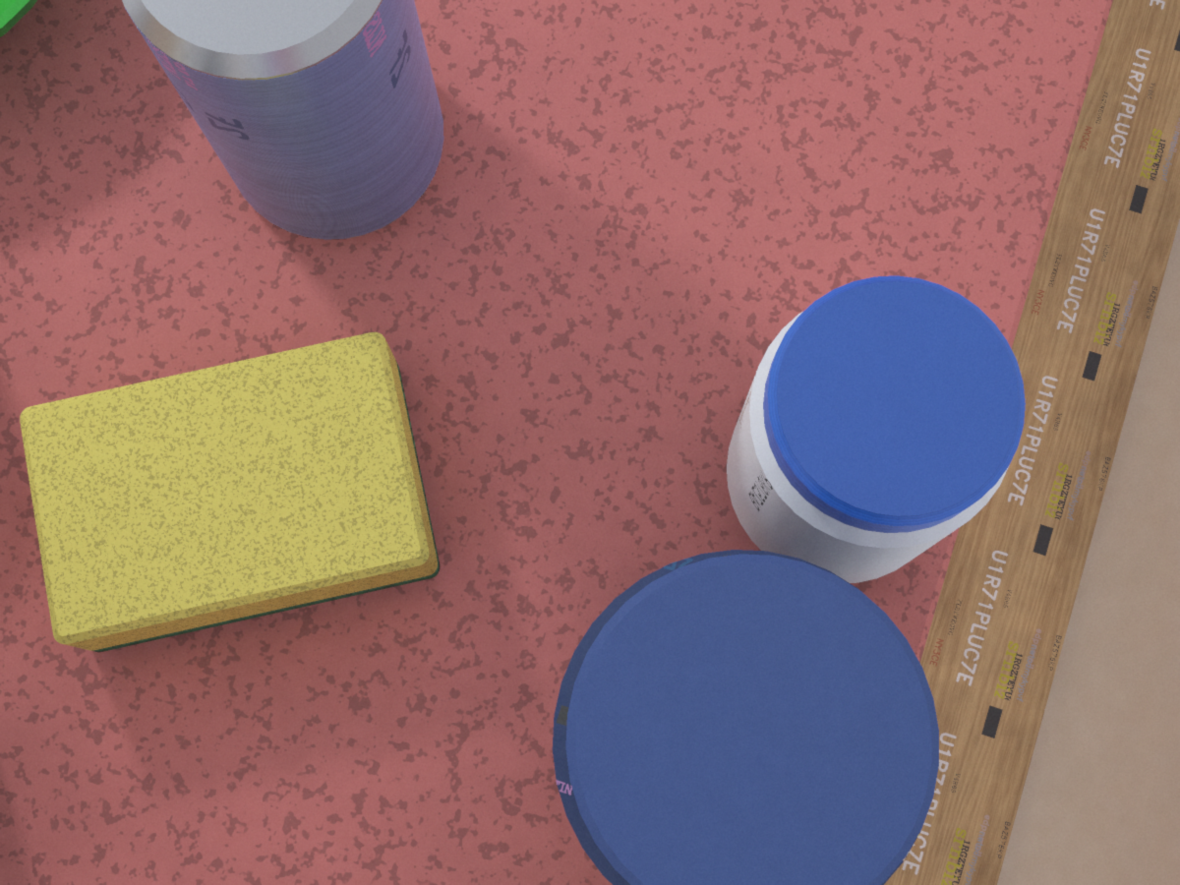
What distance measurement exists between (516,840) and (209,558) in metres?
0.115

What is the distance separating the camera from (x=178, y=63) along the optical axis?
368 mm

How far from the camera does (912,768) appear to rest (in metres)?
0.334

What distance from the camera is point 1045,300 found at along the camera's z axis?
54.49 inches

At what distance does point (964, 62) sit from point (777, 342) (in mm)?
153

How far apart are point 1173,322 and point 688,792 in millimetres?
1089

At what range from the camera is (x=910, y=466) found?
36.5 centimetres

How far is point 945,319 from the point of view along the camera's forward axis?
37.2 centimetres

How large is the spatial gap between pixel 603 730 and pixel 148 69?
27.3 cm

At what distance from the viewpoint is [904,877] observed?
50.74 inches

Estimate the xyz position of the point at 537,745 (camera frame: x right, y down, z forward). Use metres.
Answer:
(-0.015, 0.085, 0.452)

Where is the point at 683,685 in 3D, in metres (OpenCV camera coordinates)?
(0.020, 0.051, 0.338)

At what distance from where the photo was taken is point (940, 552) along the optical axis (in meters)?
0.462

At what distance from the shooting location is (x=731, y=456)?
44.4 cm

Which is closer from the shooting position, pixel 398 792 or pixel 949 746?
pixel 398 792

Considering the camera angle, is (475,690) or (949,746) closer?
(475,690)

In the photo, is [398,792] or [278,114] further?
[398,792]
